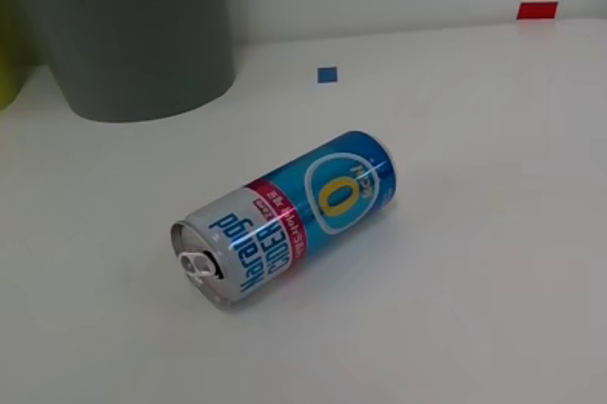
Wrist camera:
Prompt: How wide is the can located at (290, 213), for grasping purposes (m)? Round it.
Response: approx. 0.05 m

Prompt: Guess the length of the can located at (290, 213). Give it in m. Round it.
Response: approx. 0.14 m

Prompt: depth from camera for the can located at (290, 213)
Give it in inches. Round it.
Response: approx. 13 in

